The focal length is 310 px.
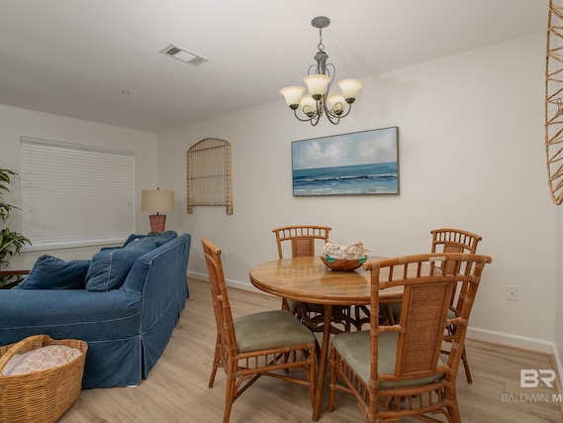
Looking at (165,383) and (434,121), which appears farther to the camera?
(434,121)

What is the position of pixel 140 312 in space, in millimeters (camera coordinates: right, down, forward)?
(-939, 670, 2052)

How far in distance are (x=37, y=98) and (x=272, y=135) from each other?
2.84m

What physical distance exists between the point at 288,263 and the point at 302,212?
1460 millimetres

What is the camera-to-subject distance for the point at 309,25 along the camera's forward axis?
7.33 ft

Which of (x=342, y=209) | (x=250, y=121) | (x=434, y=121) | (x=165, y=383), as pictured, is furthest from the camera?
(x=250, y=121)

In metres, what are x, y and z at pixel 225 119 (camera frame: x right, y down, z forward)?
(-0.82, -1.34, 4.48)

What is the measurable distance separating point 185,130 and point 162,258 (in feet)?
10.7

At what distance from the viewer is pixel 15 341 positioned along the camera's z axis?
1.89m

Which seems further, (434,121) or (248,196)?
(248,196)

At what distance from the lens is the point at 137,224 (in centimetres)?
534

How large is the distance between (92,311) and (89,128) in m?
3.78

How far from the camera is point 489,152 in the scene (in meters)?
2.52

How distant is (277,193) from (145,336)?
2.28 m

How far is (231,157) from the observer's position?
4395 millimetres

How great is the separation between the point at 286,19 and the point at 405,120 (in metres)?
1.46

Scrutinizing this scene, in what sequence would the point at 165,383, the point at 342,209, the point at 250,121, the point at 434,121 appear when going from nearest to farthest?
the point at 165,383, the point at 434,121, the point at 342,209, the point at 250,121

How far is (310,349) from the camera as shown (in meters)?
1.69

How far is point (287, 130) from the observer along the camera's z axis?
150 inches

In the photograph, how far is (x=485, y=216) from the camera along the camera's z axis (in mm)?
2547

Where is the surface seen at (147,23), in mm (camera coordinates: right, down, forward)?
(-957, -1347, 2214)

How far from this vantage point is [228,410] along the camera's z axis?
5.22 ft
